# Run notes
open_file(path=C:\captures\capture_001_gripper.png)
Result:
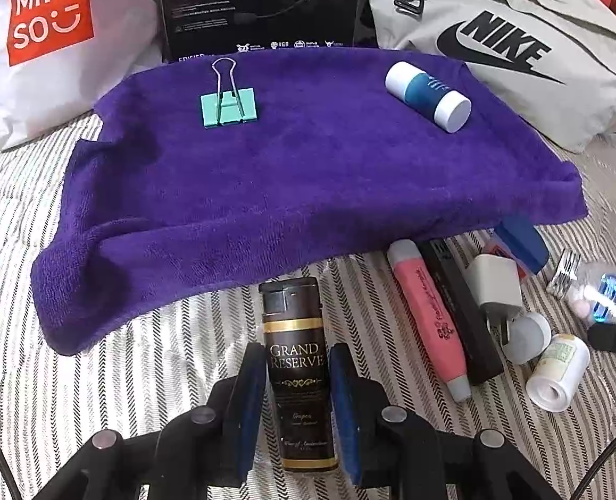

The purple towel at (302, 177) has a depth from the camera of 20.2 centimetres.
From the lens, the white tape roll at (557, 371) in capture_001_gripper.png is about 11.4 centimetres away.
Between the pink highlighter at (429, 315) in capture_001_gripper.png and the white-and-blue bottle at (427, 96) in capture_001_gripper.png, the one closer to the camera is the pink highlighter.
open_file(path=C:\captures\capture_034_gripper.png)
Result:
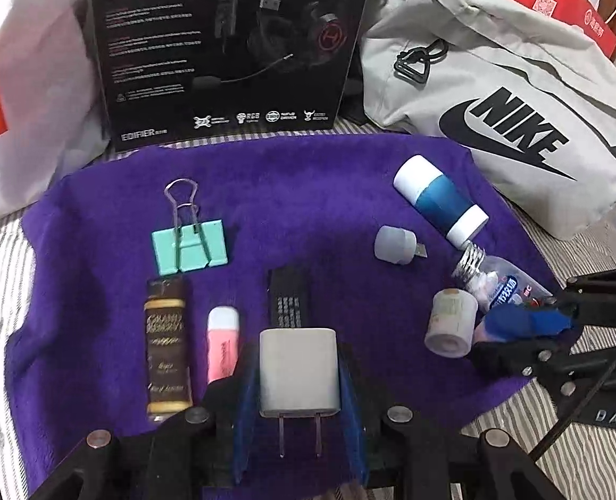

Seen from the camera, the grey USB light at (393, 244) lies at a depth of 20.0 centimetres.
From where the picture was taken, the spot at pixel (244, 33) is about 20.5 centimetres away.
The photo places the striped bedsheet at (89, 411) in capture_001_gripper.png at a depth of 11.6 centimetres.
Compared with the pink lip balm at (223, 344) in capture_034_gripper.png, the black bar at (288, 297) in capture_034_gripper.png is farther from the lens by 2.3 centimetres.
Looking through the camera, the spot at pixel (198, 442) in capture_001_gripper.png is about 6.6 centimetres away.
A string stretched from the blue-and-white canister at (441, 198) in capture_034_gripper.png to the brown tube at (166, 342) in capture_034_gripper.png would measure 20.2 centimetres.
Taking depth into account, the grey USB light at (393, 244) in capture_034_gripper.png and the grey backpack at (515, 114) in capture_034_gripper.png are 18.1 centimetres apart.
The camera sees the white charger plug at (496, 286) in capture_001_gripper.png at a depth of 14.1 centimetres.
